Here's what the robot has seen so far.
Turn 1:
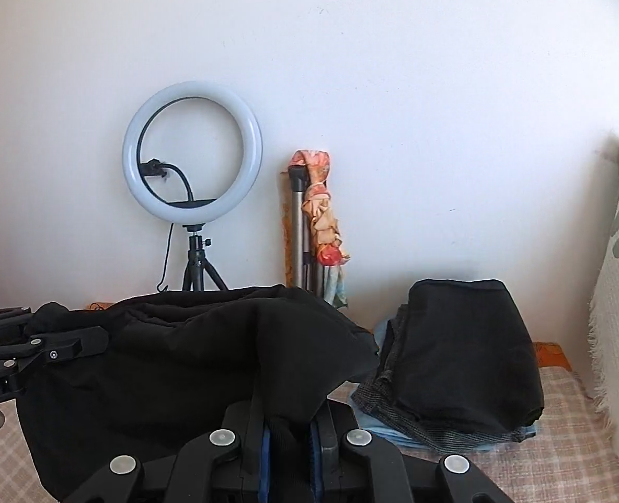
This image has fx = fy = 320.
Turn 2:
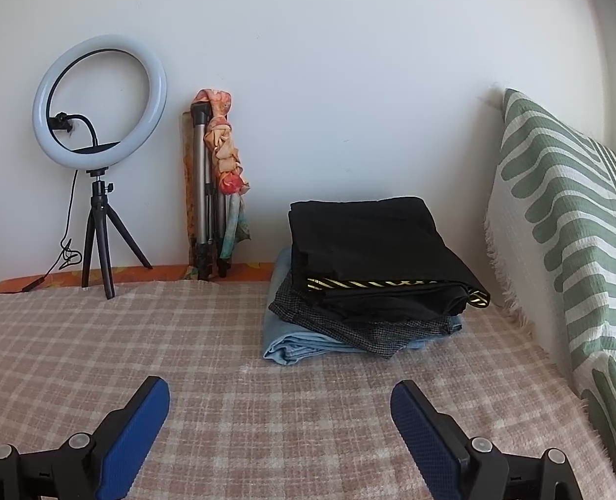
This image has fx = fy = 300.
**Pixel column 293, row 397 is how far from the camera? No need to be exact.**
11 inches

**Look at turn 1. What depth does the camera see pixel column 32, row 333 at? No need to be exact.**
6 inches

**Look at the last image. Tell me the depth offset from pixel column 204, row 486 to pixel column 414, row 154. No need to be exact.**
14 inches

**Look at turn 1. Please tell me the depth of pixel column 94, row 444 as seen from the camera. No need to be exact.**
5 inches

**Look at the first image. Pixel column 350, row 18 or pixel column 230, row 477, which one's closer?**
pixel column 230, row 477

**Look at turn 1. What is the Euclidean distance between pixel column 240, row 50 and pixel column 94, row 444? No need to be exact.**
22 inches

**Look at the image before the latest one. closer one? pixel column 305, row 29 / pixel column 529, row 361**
pixel column 529, row 361

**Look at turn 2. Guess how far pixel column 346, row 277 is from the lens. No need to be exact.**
12 inches

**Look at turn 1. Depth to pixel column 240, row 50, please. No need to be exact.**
18 inches

